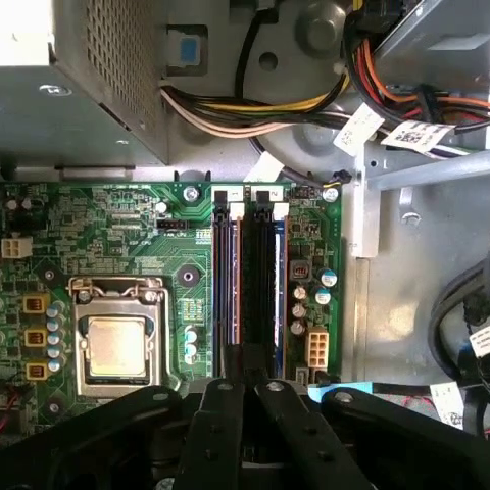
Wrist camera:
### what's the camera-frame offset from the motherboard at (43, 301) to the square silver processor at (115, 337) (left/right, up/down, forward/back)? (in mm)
38 mm right; 19 mm down; 3 mm forward

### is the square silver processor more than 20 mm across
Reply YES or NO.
YES

